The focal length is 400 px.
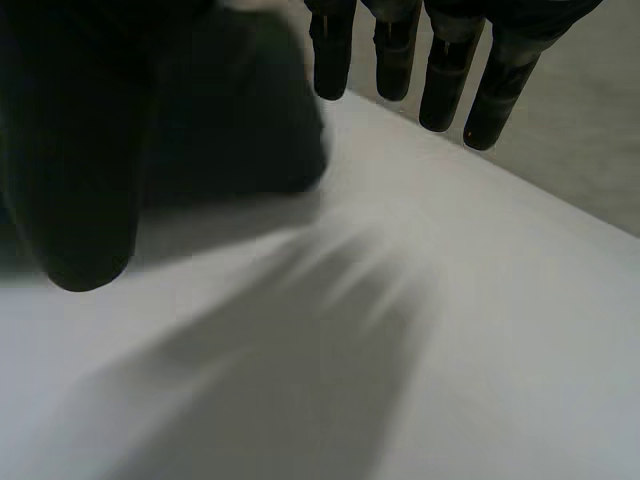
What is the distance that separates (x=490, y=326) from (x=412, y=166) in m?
0.26

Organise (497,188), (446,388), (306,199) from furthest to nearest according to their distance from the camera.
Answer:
(497,188) → (306,199) → (446,388)

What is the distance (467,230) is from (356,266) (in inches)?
7.11

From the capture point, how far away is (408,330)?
14.22 inches

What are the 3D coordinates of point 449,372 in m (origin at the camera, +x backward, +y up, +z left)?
(-0.341, -0.118, -0.116)

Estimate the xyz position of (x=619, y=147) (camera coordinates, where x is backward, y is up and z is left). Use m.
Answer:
(-0.560, 0.128, -0.435)

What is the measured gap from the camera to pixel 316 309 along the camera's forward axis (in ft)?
1.15

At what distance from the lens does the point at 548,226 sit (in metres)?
0.55

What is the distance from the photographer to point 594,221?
591 millimetres

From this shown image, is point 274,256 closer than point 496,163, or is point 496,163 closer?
point 274,256

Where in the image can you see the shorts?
[251,111]

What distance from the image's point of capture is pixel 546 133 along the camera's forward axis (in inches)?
23.59

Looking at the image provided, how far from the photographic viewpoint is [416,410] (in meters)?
0.31

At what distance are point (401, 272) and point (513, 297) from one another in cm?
13.1

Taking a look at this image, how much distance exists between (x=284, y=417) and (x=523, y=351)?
244mm

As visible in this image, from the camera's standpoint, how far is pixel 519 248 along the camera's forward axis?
495 millimetres

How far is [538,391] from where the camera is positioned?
350 mm

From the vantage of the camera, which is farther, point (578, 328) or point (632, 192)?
point (632, 192)
